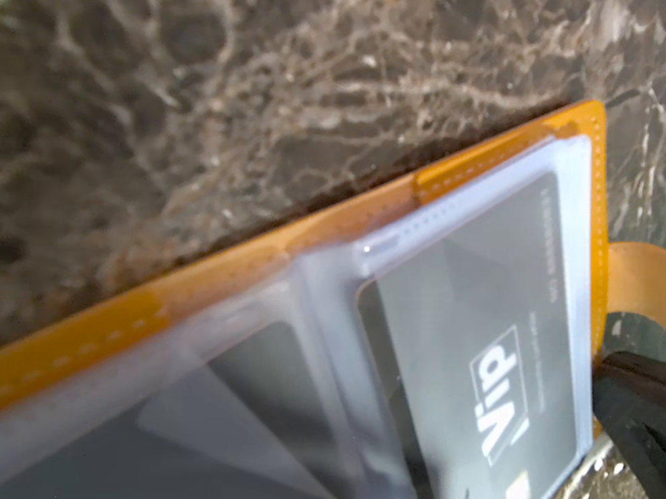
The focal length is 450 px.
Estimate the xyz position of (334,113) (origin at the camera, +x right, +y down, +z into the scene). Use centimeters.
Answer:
(0.1, -2.1, 7.7)

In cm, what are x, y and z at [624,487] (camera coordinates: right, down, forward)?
(12.3, 9.5, 16.8)

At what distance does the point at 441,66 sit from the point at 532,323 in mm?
57

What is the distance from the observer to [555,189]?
9.3 centimetres

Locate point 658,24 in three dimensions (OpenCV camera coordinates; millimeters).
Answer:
(89, -58, 111)

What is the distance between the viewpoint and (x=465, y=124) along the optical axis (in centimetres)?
8.9

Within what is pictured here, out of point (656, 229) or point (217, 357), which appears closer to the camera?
point (217, 357)

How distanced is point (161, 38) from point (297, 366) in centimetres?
4.8

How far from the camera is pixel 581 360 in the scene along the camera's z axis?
0.114 meters

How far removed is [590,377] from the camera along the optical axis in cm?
11.8

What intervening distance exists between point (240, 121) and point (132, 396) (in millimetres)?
39

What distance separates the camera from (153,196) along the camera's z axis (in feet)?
0.225

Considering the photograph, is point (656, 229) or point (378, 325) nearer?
point (378, 325)

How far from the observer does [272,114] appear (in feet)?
0.239

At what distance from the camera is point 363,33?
0.076m

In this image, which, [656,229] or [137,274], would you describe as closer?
[137,274]

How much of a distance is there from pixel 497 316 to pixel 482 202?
2.4 centimetres

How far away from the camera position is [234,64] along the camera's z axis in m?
0.069

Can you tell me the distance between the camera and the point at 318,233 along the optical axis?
77 millimetres

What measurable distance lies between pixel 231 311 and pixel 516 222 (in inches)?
2.26

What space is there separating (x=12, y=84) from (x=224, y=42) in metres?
0.024
